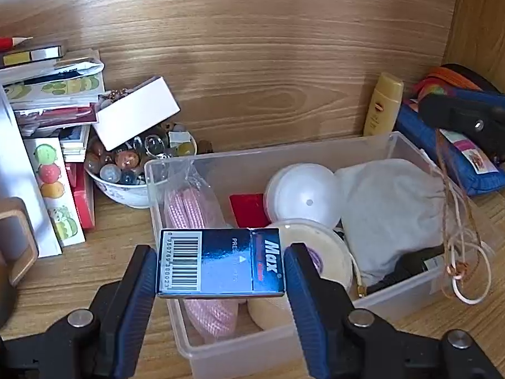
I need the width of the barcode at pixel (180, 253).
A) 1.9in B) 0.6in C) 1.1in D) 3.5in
B)

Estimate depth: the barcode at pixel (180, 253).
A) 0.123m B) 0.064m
A)

